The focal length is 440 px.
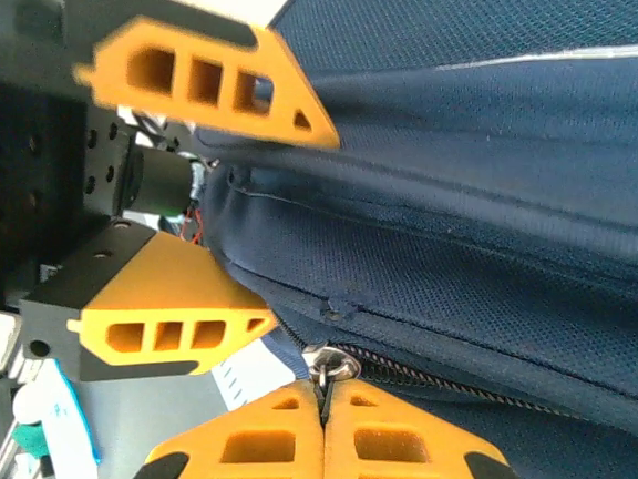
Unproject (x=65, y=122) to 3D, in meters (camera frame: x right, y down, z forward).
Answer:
(-0.071, -0.033, 0.123)

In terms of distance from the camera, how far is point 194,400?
40.5cm

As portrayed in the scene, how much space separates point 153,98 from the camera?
0.098m

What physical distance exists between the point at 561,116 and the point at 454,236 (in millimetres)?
31

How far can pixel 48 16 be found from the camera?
0.087 meters

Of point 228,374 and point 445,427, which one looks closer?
point 445,427

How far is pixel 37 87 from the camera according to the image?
0.093m

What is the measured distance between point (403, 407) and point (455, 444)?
0.043ft

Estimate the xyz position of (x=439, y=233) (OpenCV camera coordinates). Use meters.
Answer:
(0.026, -0.001, 0.095)

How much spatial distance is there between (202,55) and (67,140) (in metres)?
0.056

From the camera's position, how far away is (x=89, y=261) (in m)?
0.141

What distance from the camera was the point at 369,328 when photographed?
0.095 m

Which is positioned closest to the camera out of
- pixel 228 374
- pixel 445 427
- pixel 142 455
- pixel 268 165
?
pixel 445 427

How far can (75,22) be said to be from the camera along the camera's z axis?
0.089 m

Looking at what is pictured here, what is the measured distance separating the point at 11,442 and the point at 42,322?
2.620ft

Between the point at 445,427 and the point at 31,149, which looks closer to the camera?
the point at 445,427

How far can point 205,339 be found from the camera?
13.6 cm

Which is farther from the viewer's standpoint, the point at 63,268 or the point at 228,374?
the point at 228,374

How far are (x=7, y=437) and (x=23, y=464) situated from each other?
0.069 metres

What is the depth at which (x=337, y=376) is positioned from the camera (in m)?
0.090

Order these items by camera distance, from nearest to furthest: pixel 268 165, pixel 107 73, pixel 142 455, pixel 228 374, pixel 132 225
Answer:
pixel 107 73 < pixel 268 165 < pixel 132 225 < pixel 228 374 < pixel 142 455

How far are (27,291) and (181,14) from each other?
94mm

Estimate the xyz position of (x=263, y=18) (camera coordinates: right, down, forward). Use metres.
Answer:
(-0.050, -0.199, 0.393)
